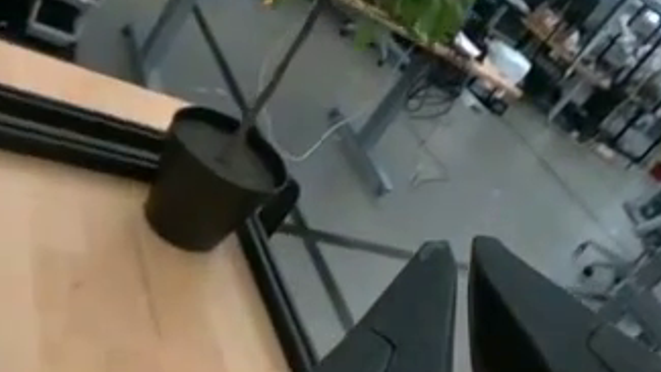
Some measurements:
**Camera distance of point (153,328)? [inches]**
21.2 in.

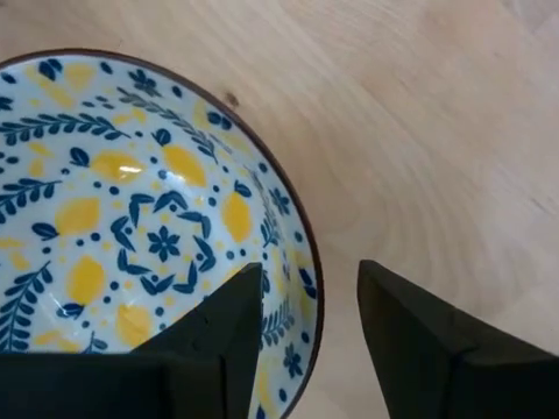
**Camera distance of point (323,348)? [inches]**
6.1 in.

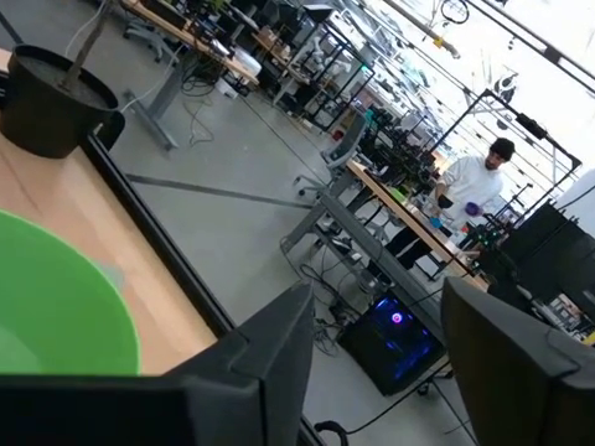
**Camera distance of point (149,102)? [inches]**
125.9 in.

